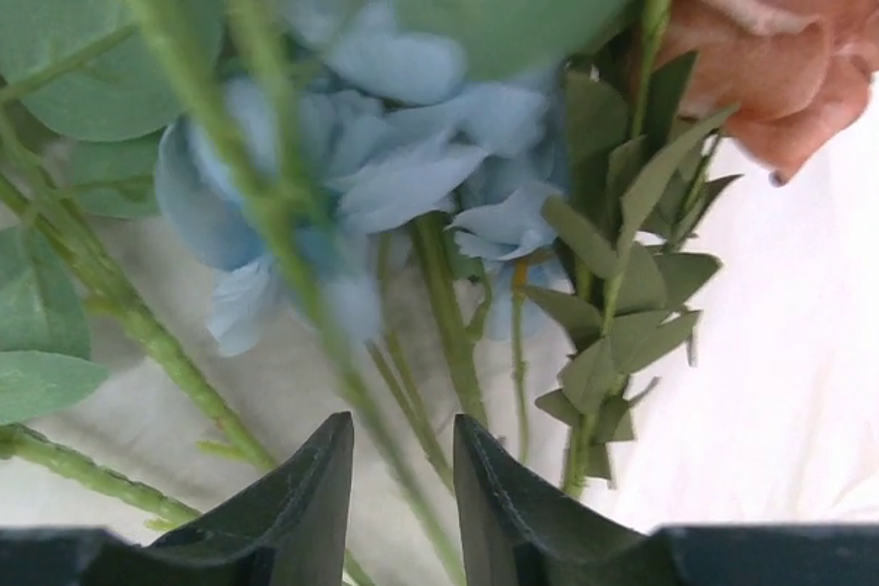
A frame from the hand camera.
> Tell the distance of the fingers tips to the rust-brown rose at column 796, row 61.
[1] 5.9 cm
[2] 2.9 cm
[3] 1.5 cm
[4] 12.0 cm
4
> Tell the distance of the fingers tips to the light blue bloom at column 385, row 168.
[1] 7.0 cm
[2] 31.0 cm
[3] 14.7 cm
1
